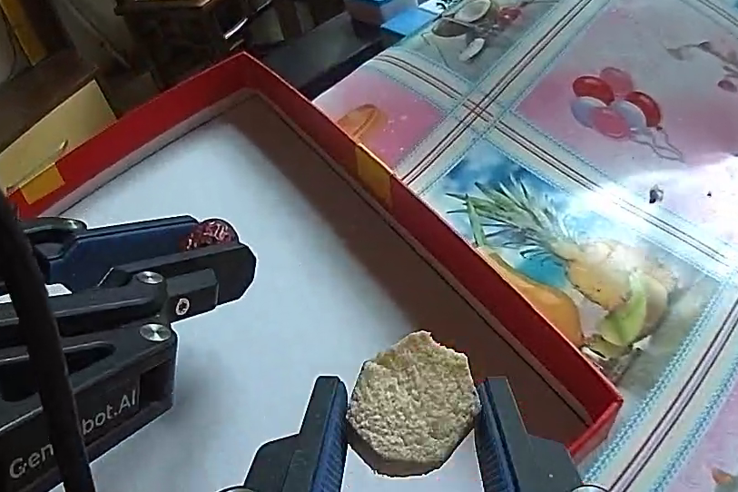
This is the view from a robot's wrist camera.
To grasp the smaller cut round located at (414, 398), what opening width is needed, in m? 0.026 m.
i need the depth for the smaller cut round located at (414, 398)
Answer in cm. 11.5 cm.
